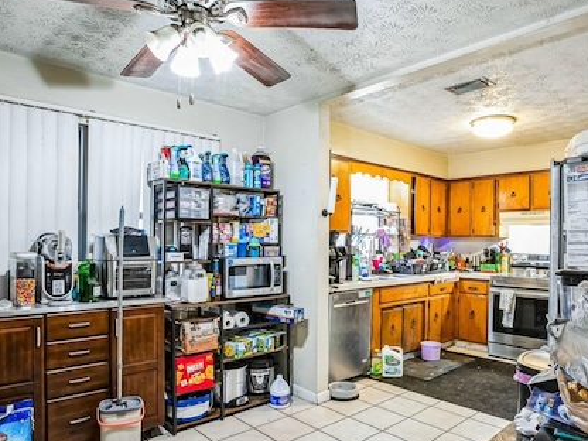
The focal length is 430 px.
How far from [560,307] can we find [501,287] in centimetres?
327

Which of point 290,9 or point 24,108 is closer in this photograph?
point 290,9

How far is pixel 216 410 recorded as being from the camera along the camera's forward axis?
128 inches

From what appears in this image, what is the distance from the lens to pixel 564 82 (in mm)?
3284

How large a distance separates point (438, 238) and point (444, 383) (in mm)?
2735

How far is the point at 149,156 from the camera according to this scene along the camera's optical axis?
3538 mm

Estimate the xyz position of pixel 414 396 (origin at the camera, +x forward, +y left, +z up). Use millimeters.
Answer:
(3643, -1060, -1540)

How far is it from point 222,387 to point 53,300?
134 cm

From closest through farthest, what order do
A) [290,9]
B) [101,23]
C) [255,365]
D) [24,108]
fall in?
[290,9] → [101,23] → [24,108] → [255,365]

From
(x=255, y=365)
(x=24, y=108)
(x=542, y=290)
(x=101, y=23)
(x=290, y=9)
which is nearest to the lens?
(x=290, y=9)

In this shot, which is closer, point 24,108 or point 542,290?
point 24,108

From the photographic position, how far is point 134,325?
2854 millimetres

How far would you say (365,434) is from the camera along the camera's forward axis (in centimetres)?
292

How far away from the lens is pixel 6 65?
2.92m

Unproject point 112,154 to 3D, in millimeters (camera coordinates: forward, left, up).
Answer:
(3356, 1383, 498)

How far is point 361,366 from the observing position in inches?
162

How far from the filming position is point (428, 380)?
4038 millimetres

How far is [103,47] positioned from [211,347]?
2142 millimetres

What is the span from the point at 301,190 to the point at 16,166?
2.10 meters

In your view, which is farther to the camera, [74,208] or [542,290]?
[542,290]

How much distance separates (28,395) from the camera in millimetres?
2476

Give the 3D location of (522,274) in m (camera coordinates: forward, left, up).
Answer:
(5.27, -2.89, -0.69)

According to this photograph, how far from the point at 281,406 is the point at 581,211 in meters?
2.57
